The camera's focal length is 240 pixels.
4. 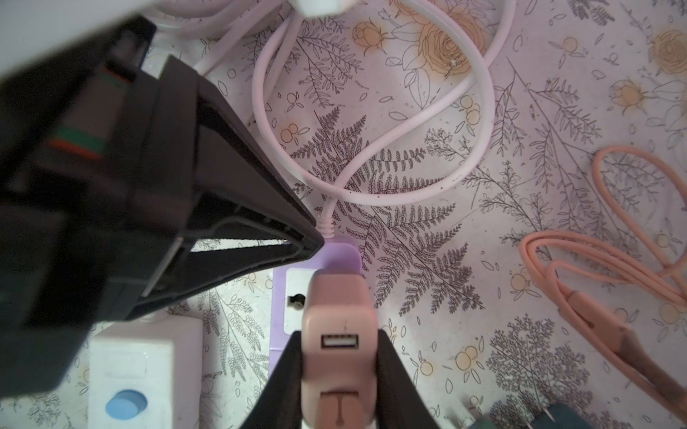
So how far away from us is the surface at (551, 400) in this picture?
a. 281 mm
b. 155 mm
b. 155 mm
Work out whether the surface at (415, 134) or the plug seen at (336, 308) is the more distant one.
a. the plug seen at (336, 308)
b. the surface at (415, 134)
b. the surface at (415, 134)
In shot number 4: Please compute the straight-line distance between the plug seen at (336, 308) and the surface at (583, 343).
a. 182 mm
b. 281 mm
a. 182 mm
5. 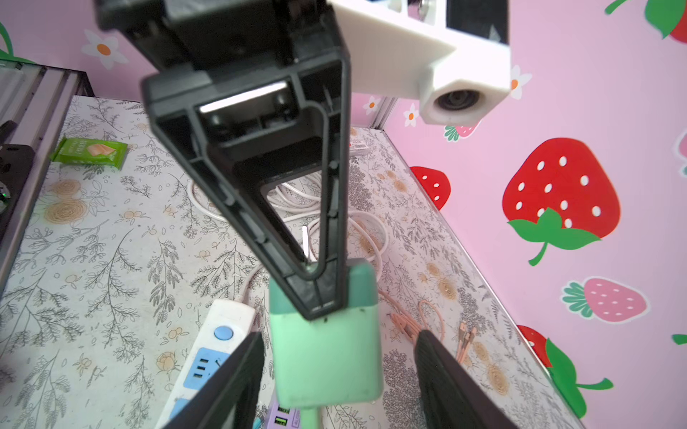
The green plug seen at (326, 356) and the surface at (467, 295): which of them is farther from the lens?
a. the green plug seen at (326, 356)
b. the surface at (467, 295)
b. the surface at (467, 295)
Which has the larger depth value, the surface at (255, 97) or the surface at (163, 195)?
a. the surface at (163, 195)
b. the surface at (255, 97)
a. the surface at (163, 195)
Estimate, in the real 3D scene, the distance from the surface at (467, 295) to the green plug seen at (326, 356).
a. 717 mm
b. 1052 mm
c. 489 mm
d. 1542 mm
c. 489 mm
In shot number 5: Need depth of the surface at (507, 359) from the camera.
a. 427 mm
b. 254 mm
a. 427 mm
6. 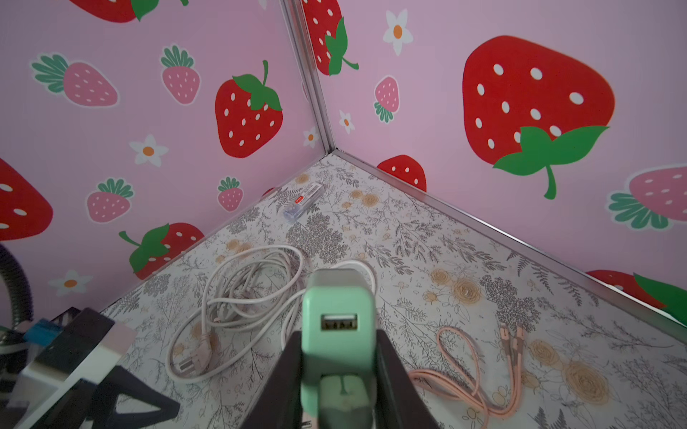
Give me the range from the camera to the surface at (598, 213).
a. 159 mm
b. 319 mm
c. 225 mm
b. 319 mm
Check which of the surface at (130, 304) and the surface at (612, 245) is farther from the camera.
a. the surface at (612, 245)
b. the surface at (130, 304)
b. the surface at (130, 304)
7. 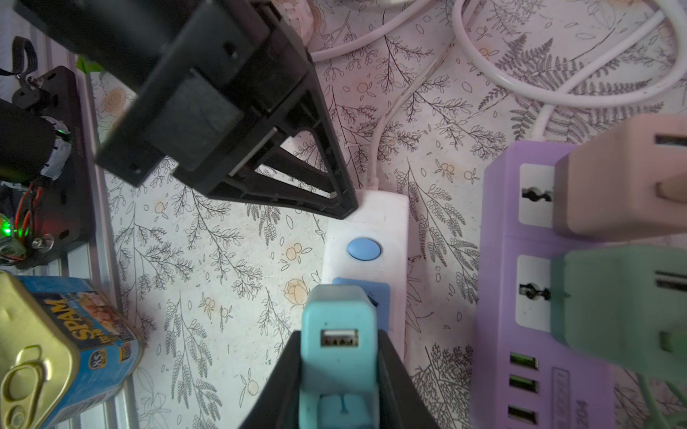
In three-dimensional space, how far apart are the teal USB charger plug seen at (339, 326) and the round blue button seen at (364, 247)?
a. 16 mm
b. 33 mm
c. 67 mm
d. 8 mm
c. 67 mm
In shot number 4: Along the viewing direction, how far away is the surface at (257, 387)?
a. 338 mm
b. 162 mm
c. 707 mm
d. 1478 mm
b. 162 mm
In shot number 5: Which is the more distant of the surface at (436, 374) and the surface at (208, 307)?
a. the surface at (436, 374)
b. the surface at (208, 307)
b. the surface at (208, 307)
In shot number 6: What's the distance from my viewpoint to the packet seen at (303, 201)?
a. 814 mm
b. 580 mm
b. 580 mm
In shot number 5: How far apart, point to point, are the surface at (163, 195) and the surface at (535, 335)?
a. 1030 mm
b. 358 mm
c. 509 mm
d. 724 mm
d. 724 mm
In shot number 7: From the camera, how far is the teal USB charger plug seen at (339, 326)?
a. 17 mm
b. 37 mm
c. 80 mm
c. 80 mm
